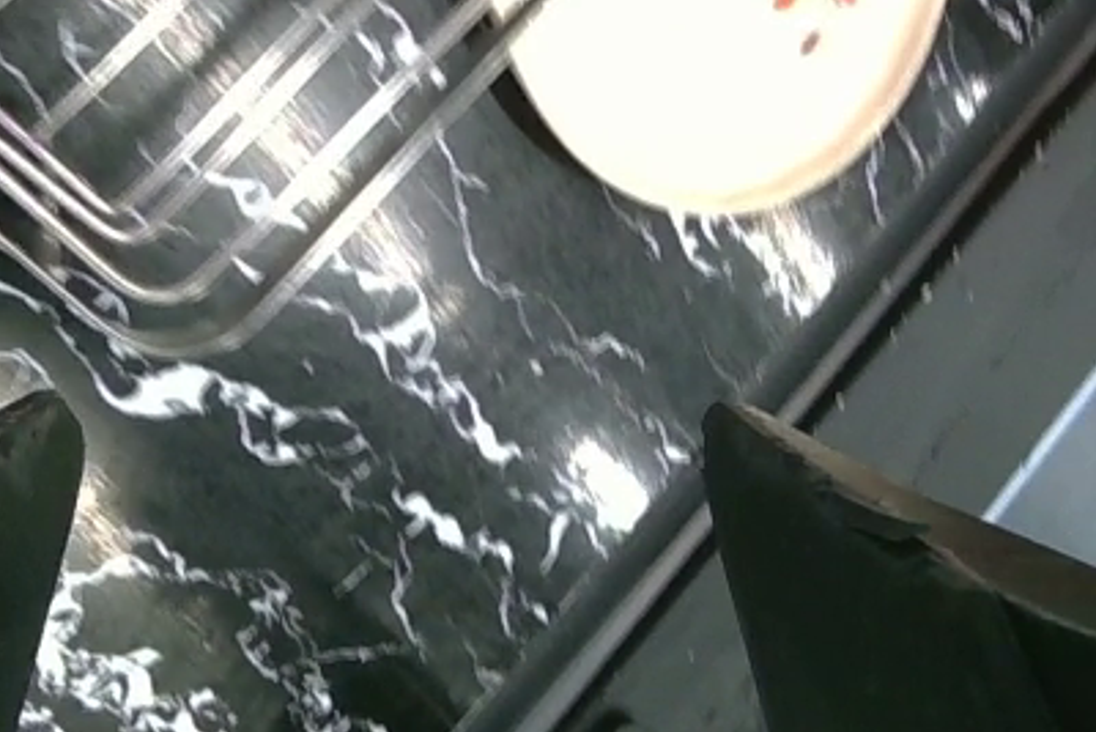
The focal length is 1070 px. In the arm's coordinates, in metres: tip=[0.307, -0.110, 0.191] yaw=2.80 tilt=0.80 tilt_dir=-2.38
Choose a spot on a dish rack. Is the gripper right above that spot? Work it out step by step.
Dish rack: pixel (86, 231)
Spot straight below the gripper: (138, 249)
Gap right in the image ≈ -0.015 m
Gap up in the image ≈ 0.006 m
Image right, in the arm's axes = (cos(yaw), sin(yaw)) = (cos(2.80), sin(2.80)) = (-0.942, 0.335)
Image up, in the arm's axes = (-sin(yaw), cos(yaw)) = (-0.335, -0.942)
Move = gap right * image right + gap up * image up = -0.015 * (-0.942, 0.335) + 0.006 * (-0.335, -0.942) = (0.012, -0.011) m
Goal = tip + move = (0.307, -0.110) + (0.012, -0.011) = (0.319, -0.121) m
Length of the move = sqrt(0.012^2 + (-0.011)^2) = 0.016 m
Lined up (within 0.02 m)? 0.016 < 0.02, so yes
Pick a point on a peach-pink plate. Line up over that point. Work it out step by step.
Peach-pink plate: pixel (738, 39)
Spot straight below the gripper: (138, 249)
Gap right in the image ≈ 0.209 m
Gap up in the image ≈ 0.066 m
Image right, in the arm's axes = (cos(yaw), sin(yaw)) = (cos(2.80), sin(2.80)) = (-0.942, 0.335)
Image up, in the arm's axes = (-sin(yaw), cos(yaw)) = (-0.335, -0.942)
Move = gap right * image right + gap up * image up = 0.209 * (-0.942, 0.335) + 0.066 * (-0.335, -0.942) = (-0.219, 0.008) m
Goal = tip + move = (0.307, -0.110) + (-0.219, 0.008) = (0.088, -0.102) m
Length of the move = sqrt((-0.219)^2 + 0.008^2) = 0.219 m
Lined up already (within 0.02 m)? 0.219 >= 0.02, so no
